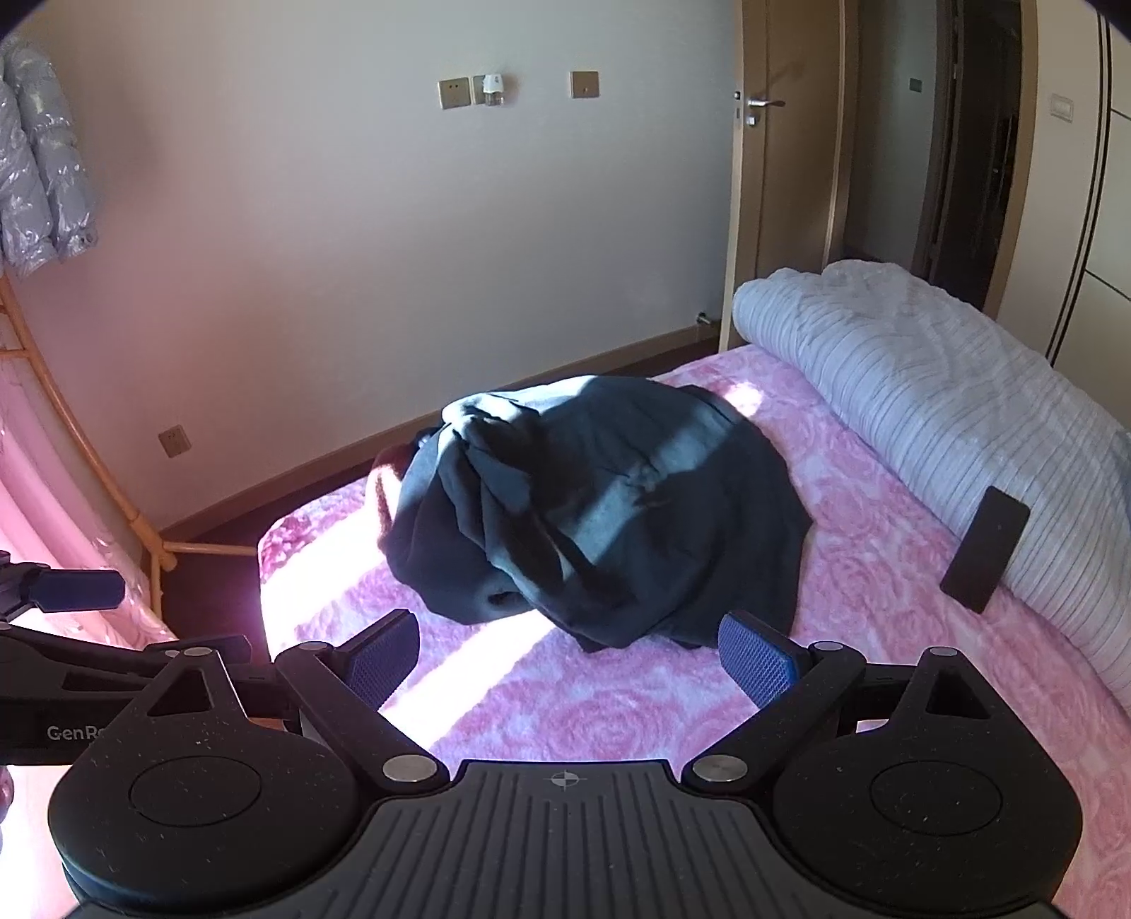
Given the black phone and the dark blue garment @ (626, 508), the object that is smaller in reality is the black phone.
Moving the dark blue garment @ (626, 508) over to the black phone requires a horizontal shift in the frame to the right.
